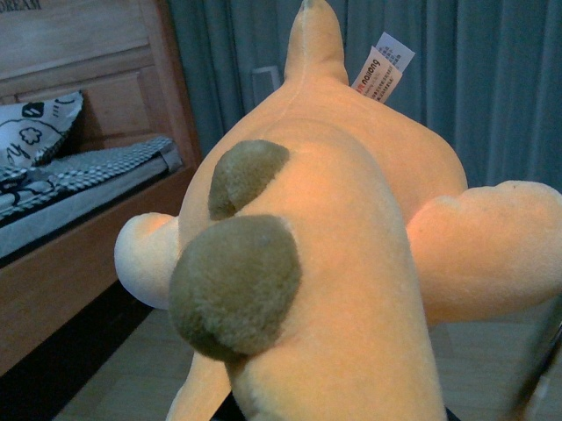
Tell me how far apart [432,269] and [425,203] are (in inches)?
0.96

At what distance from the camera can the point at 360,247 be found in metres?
0.064

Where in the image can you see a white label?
(382, 67)

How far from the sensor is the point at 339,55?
18.3 cm

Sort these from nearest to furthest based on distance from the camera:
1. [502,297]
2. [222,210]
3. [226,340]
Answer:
1. [226,340]
2. [222,210]
3. [502,297]

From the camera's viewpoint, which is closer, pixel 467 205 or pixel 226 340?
pixel 226 340

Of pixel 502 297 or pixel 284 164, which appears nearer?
pixel 284 164

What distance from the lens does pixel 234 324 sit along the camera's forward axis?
5.2 centimetres

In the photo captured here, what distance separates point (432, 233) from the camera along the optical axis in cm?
11.0

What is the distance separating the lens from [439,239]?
0.358ft

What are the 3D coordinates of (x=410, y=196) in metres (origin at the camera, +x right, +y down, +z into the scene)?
(0.044, -0.006, 0.119)

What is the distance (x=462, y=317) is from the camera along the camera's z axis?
0.114m

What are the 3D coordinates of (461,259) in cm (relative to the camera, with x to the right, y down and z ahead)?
(5.5, 1.4, 10.7)

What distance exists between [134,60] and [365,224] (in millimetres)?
1246

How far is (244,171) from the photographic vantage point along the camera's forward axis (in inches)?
2.74

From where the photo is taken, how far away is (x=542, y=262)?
103mm

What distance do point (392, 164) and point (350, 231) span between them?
0.216ft

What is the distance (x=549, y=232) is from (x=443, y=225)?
31mm
